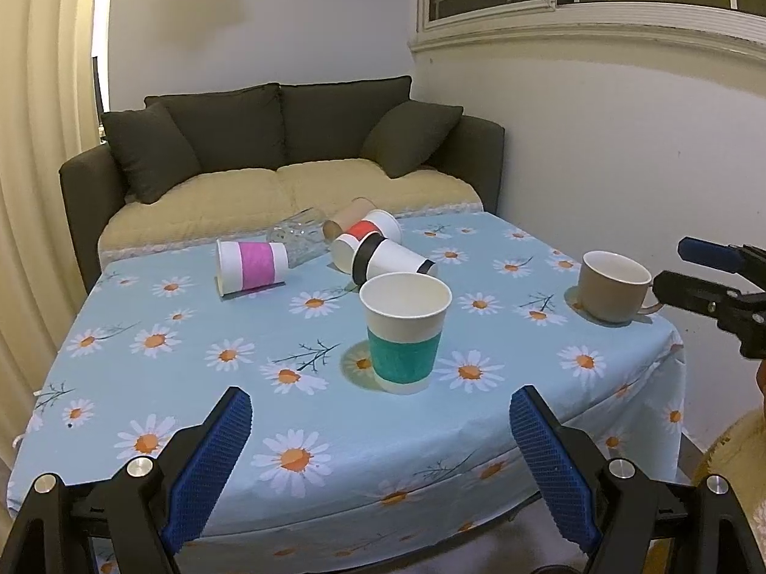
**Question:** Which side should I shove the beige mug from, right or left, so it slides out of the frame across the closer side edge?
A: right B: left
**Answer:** B: left

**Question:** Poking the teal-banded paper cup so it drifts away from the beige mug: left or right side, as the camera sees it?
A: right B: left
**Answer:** A: right

